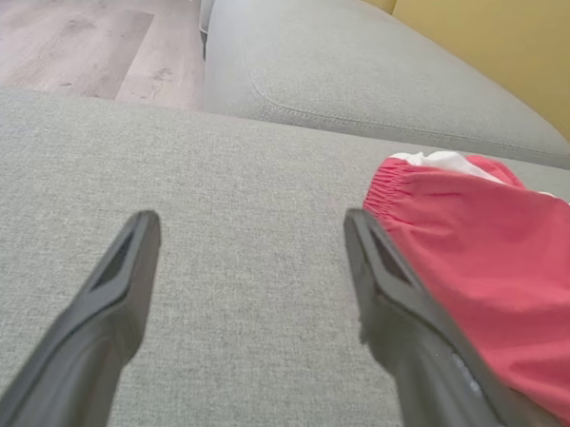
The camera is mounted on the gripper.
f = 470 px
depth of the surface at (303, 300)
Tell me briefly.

Depth: 9.7 inches.

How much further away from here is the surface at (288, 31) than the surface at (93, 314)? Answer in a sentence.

I'd say 30.7 inches.

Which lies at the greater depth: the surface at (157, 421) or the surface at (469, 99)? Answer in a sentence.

It's the surface at (469, 99).

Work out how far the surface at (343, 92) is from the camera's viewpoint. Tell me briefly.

Estimated at 26.1 inches.

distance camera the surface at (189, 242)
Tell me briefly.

Somewhere near 10.2 inches.

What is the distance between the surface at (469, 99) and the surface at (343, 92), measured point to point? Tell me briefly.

About 8.9 inches, straight-line.

